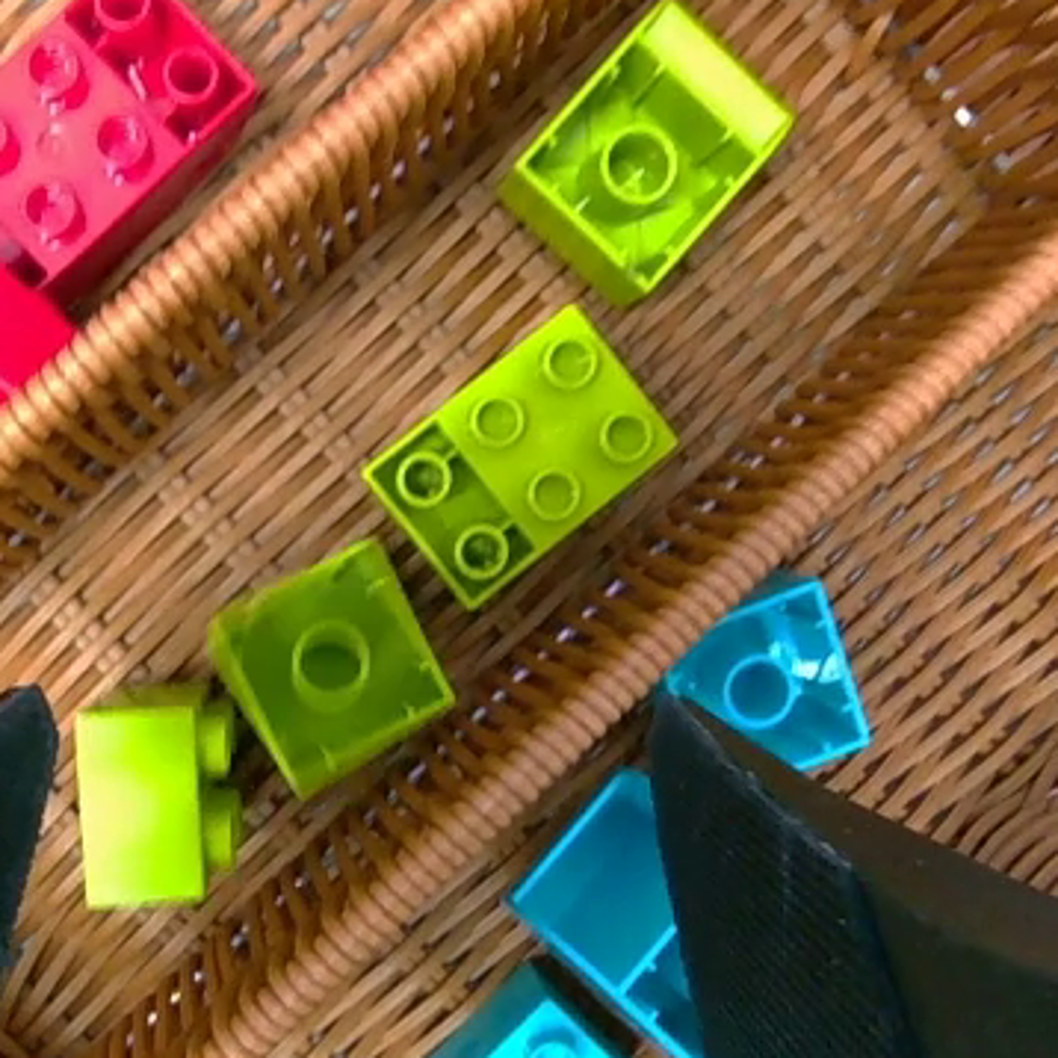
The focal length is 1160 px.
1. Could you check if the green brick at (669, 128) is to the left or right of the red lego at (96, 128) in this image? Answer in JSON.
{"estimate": "right"}
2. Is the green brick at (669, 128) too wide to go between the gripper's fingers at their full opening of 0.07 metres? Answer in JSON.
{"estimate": false}
